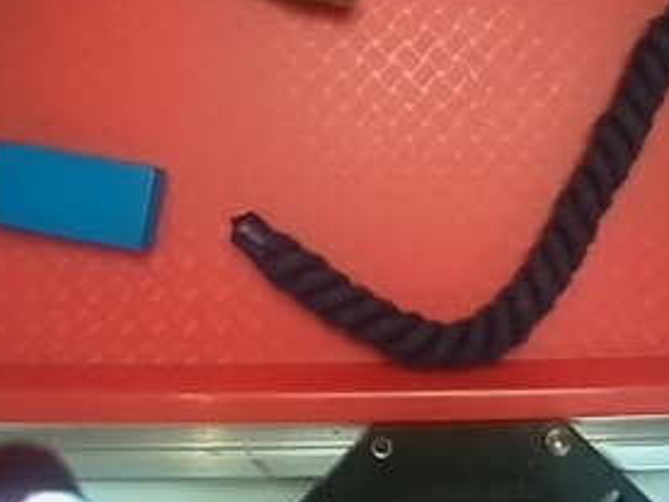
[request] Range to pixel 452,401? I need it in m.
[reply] 0.286 metres
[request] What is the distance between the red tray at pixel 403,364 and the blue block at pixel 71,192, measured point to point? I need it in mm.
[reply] 135 millimetres
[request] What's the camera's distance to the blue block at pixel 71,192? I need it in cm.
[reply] 29.4 centimetres
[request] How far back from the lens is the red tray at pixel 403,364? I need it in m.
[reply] 0.296 metres
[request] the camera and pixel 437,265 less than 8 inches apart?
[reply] no
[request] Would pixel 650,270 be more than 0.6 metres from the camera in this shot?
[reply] no
